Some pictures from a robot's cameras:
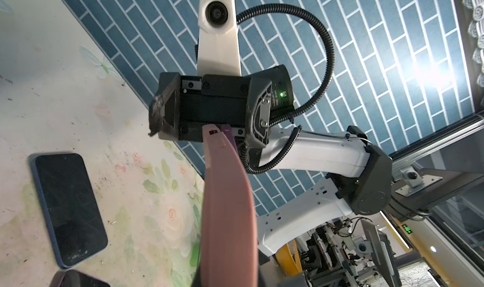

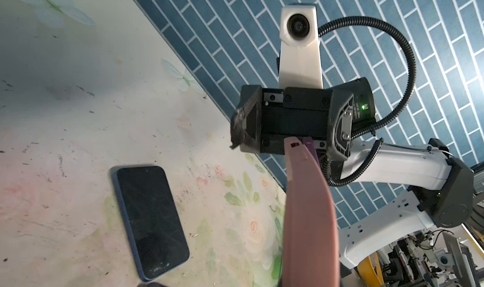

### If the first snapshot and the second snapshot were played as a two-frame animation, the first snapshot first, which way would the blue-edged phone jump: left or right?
right

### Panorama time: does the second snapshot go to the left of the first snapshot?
yes

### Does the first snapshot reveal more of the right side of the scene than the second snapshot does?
yes

